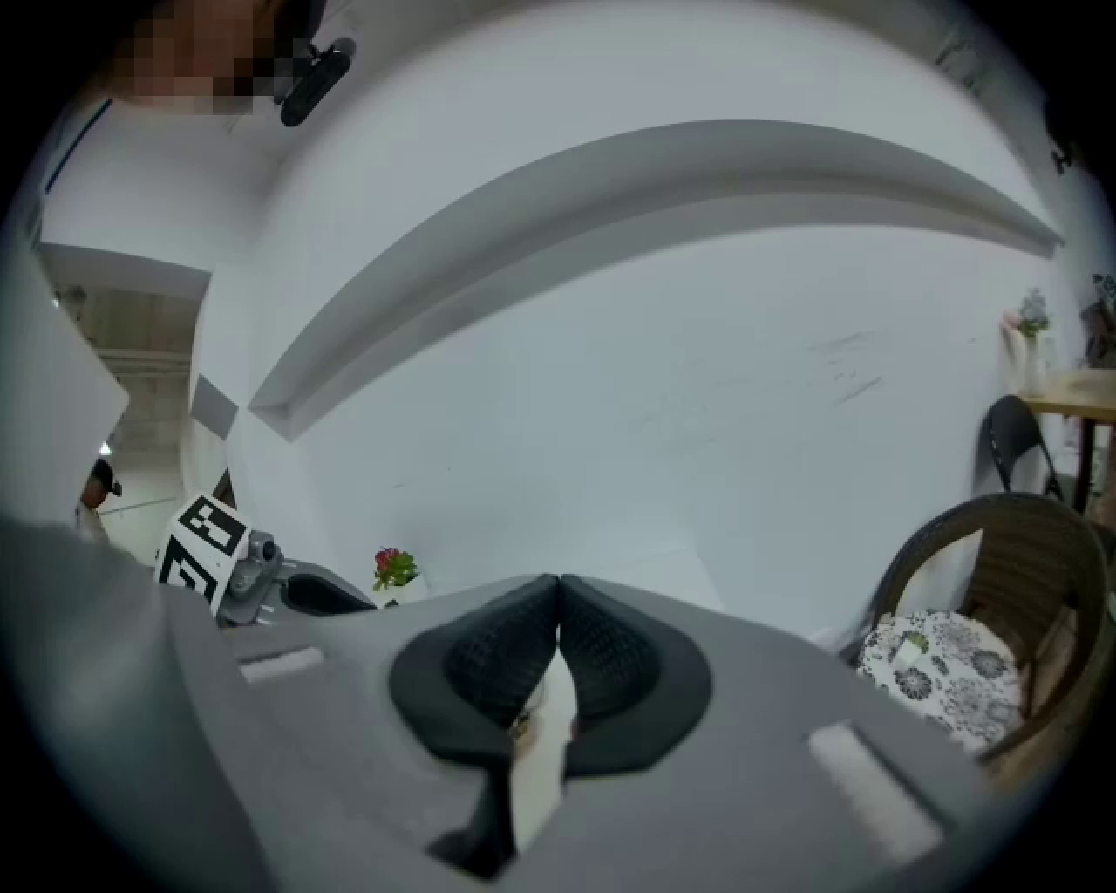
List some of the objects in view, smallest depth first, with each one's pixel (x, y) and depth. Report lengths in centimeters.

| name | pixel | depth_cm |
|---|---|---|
| potted red flower | [396, 572] | 52.0 |
| white flower vase | [417, 588] | 54.4 |

